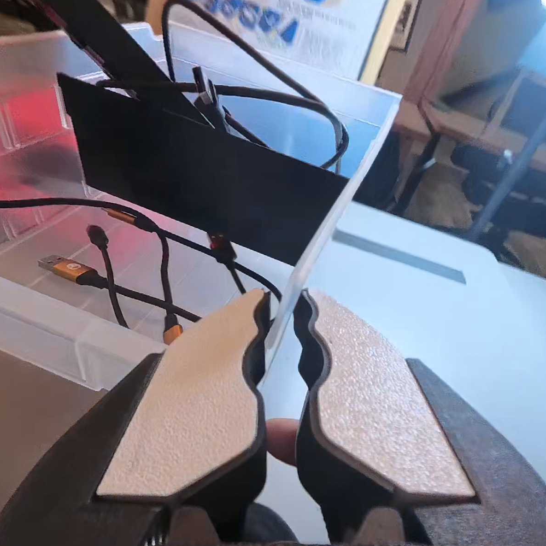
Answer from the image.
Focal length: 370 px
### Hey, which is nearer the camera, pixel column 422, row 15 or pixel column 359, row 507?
pixel column 359, row 507

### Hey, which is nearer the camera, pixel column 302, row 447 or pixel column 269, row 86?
pixel column 302, row 447

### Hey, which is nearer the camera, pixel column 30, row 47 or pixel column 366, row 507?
pixel column 366, row 507

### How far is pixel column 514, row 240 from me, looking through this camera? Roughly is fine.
298 cm

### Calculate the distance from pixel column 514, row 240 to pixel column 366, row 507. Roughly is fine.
353 cm

